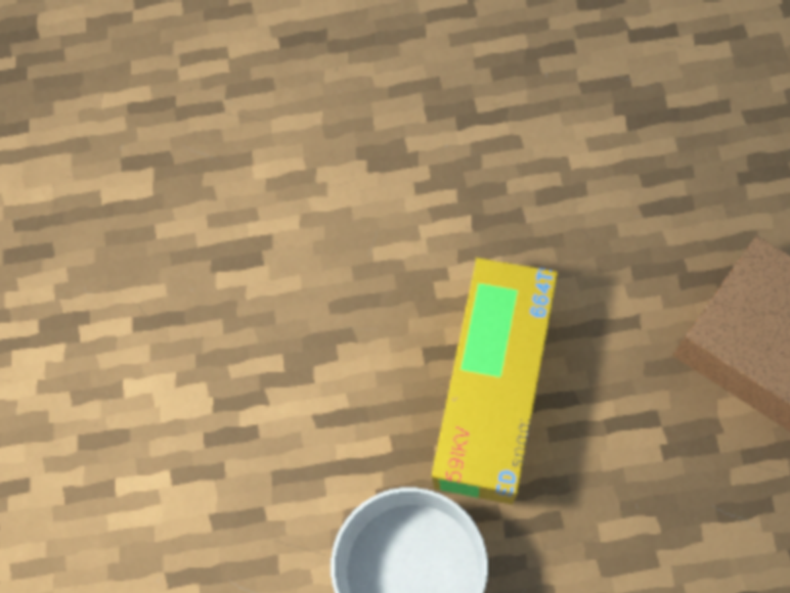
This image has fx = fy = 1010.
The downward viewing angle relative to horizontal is 71°.
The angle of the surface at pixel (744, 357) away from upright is 89°.
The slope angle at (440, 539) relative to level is 0°.
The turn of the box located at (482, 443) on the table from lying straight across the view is 78°.
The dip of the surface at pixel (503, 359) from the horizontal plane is 0°.
